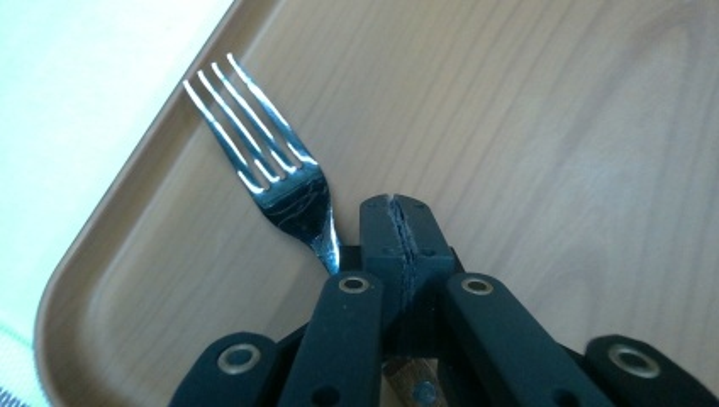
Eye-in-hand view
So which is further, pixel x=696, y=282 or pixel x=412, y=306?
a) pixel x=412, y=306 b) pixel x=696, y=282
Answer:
b
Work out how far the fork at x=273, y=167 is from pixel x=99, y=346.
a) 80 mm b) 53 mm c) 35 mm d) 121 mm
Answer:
a
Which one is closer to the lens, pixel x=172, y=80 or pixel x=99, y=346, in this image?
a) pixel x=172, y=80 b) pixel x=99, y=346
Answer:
b
